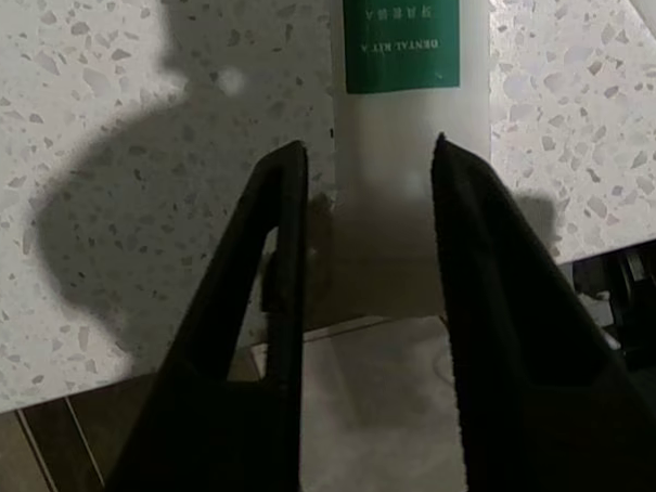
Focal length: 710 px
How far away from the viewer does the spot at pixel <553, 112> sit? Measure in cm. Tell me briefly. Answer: The camera is 17.7 cm from the spot at pixel <553, 112>.
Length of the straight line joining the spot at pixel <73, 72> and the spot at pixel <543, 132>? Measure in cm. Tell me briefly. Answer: roughly 12.1 cm
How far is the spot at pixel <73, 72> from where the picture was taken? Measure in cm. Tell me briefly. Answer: 17.8 cm from the camera.
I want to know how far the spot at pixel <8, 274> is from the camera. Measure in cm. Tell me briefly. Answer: I'd say 19.6 cm.
